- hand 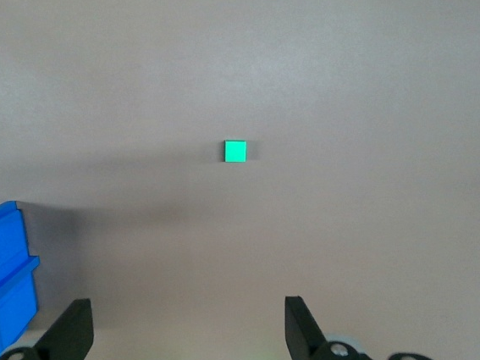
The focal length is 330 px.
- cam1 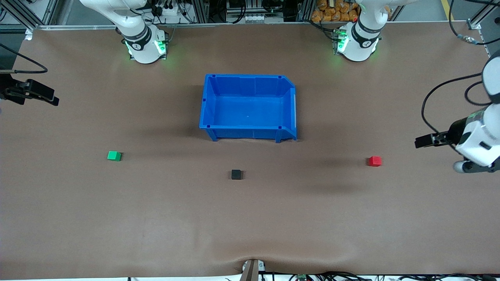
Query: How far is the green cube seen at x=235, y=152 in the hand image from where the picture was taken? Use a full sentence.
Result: The green cube seen at x=235, y=152 in the hand image appears at a camera distance of 560 mm.
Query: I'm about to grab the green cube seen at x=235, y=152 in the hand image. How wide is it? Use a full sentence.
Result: The green cube seen at x=235, y=152 in the hand image is approximately 37 mm in width.
